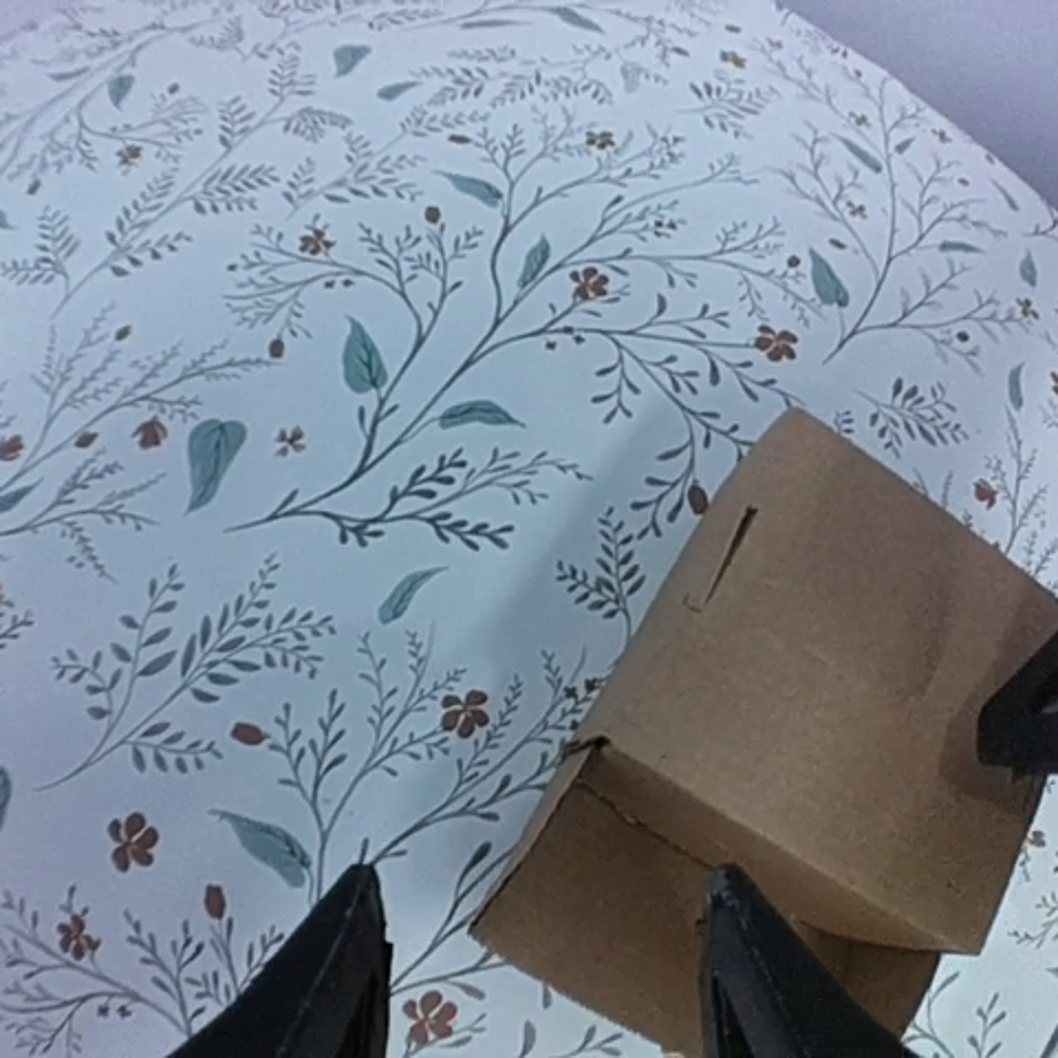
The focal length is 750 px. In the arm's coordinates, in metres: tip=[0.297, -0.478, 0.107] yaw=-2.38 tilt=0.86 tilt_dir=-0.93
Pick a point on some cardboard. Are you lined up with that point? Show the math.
Cardboard: pixel (781, 726)
Going straight down, the gripper lands at: (488, 869)
Offset right in the image ≈ 0.058 m
Offset up in the image ≈ 0.032 m
Image right, in the arm's axes = (cos(yaw), sin(yaw)) = (cos(-2.38), sin(-2.38)) = (-0.724, -0.690)
Image up, in the arm's axes = (-sin(yaw), cos(yaw)) = (0.690, -0.724)
Move = offset right × image right + offset up × image up = 0.058 × (-0.724, -0.690) + 0.032 × (0.690, -0.724) = (-0.020, -0.063) m
Goal = tip + move = (0.297, -0.478) + (-0.020, -0.063) = (0.277, -0.541) m
Length of the move = √((-0.020)² + (-0.063)²) = 0.066 m
Lined up (within 0.02 m)? 0.066 ≥ 0.02, so no
